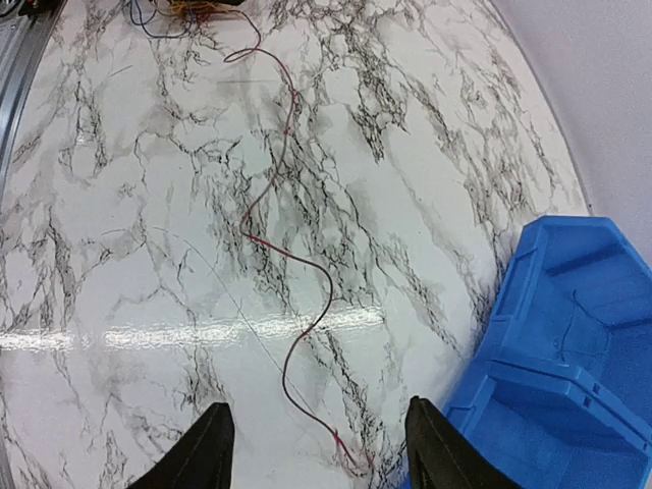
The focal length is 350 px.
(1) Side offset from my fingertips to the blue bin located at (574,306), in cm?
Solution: right by 30.1
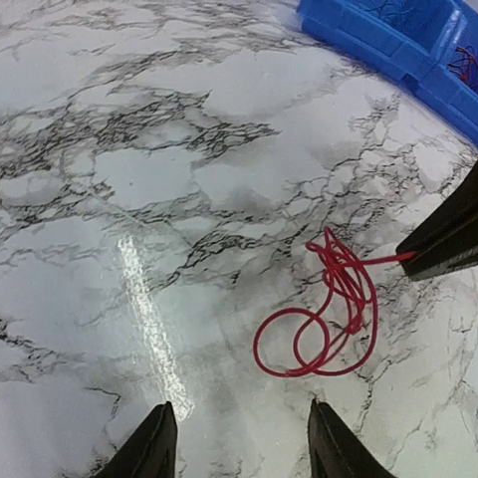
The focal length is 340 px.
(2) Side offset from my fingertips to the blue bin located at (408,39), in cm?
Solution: right by 17.1
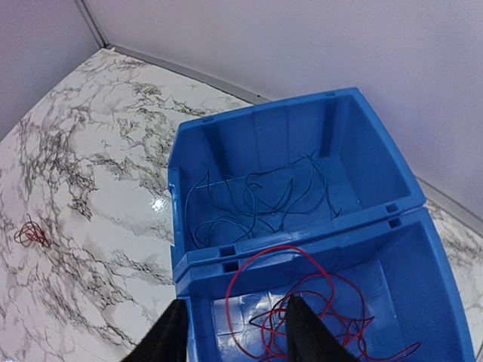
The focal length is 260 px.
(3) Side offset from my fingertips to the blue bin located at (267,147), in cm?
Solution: right by 3.9
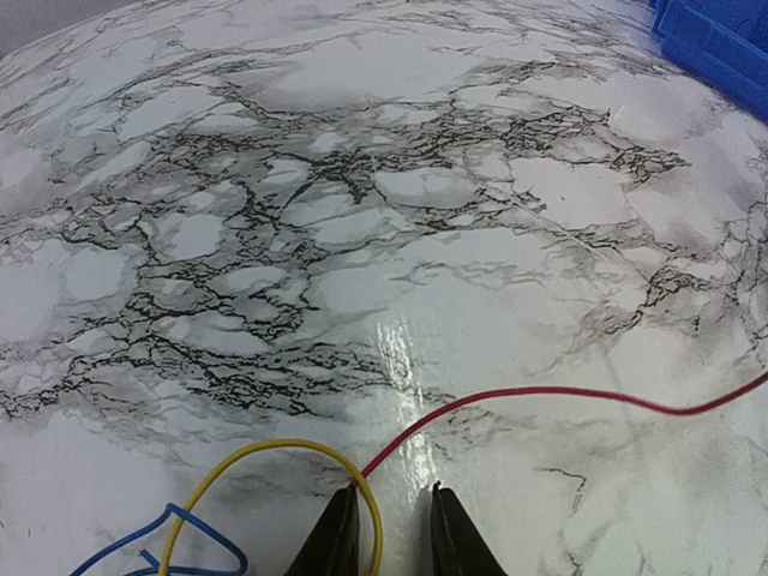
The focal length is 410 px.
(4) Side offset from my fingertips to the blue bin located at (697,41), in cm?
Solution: right by 25.5
